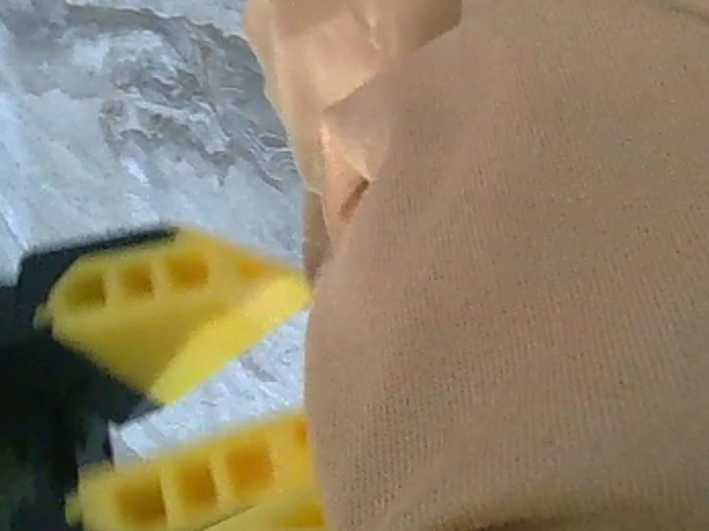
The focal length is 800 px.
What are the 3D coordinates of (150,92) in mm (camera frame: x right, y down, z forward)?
(-95, -80, 366)

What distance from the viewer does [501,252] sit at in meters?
0.071

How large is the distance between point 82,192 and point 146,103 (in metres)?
0.089

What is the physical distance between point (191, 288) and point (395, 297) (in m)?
0.142

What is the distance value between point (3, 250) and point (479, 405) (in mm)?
524

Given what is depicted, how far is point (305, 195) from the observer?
0.298 m

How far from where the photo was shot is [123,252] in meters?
0.204

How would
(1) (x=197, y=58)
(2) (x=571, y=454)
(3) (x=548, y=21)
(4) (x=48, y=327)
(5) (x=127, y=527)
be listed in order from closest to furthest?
1. (2) (x=571, y=454)
2. (3) (x=548, y=21)
3. (5) (x=127, y=527)
4. (4) (x=48, y=327)
5. (1) (x=197, y=58)

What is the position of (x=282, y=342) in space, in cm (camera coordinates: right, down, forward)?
(-3.1, 3.2, 34.5)

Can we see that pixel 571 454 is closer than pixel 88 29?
Yes

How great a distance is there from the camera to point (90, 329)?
19.4 cm

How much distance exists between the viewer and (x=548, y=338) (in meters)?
0.067

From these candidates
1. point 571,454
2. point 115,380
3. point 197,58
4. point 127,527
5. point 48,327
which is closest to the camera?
point 571,454

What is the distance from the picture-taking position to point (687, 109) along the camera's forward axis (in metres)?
0.075

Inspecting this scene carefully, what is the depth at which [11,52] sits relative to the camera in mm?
454

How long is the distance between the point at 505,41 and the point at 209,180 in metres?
0.280

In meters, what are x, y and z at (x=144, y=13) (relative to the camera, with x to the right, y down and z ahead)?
(-0.096, -0.115, 0.355)

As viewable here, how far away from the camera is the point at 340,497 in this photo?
2.67 inches

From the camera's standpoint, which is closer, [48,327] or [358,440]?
[358,440]

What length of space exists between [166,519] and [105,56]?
27.9cm

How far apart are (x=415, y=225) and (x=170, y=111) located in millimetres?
304

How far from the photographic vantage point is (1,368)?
195 millimetres

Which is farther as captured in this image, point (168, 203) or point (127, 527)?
point (168, 203)
